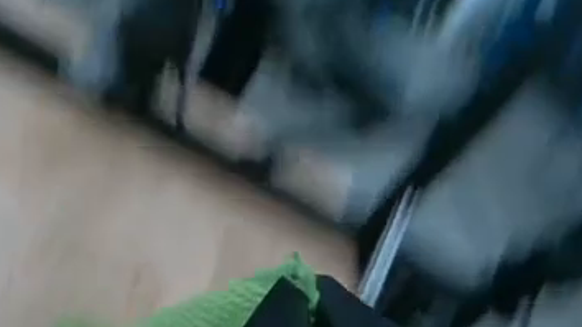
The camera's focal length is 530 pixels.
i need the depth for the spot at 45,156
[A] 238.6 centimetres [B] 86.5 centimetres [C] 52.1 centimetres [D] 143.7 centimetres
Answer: [C] 52.1 centimetres
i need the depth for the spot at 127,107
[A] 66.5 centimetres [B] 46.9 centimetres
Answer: [A] 66.5 centimetres
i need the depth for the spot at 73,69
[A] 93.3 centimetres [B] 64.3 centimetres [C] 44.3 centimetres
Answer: [B] 64.3 centimetres
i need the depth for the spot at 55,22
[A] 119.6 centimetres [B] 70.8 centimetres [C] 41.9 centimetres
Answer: [B] 70.8 centimetres
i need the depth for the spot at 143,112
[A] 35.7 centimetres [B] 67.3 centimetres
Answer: [B] 67.3 centimetres
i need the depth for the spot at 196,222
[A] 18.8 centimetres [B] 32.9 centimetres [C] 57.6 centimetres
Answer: [C] 57.6 centimetres
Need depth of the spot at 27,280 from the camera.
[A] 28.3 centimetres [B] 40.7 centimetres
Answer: [B] 40.7 centimetres
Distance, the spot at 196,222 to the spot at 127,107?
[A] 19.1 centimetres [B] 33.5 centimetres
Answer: [A] 19.1 centimetres
